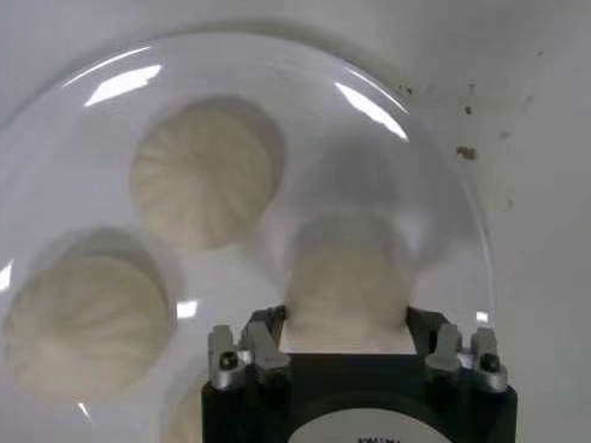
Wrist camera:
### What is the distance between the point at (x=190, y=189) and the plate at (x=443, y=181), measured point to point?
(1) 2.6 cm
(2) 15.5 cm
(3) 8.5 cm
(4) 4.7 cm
2

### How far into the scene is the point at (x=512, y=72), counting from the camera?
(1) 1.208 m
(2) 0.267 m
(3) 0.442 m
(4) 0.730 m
2

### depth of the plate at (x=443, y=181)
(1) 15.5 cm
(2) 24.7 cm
2

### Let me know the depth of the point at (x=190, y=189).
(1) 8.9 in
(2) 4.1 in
1

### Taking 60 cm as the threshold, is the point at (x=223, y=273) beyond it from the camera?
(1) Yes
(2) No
2

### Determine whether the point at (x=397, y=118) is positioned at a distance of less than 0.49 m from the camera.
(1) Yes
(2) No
1

